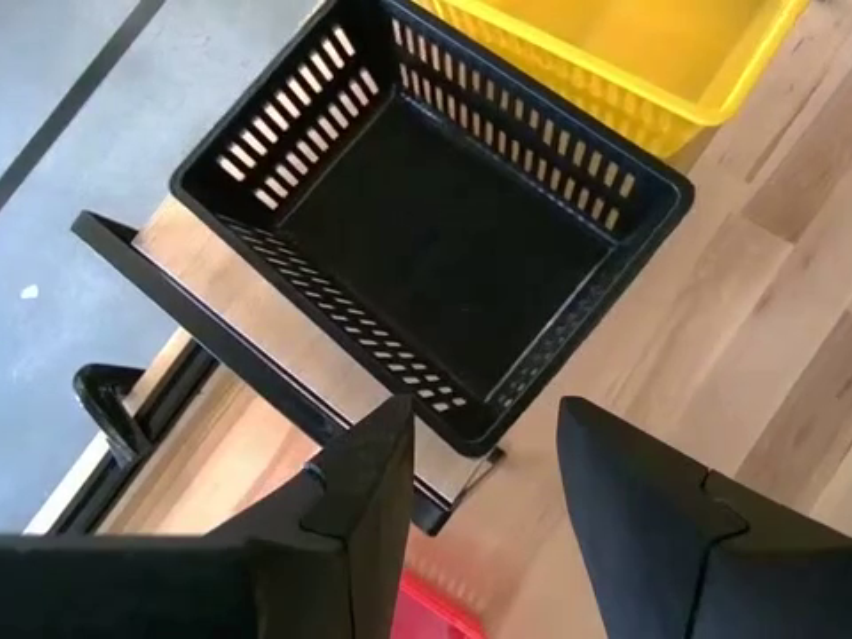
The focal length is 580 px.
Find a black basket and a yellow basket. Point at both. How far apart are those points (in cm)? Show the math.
Black basket: at (442, 210), depth ≈ 24.7 cm
Yellow basket: at (655, 63), depth ≈ 25.5 cm
Difference in the image plane ≈ 11.7 cm
Depth difference = 25.5 − 24.7 = 0.8 cm
Straight-line distance = √(difference in the image plane² + depth difference²) = √(11.7² + 0.8²) = 11.7 cm
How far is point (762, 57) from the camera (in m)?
0.186
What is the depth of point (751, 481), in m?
0.341
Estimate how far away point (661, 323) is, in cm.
36.8
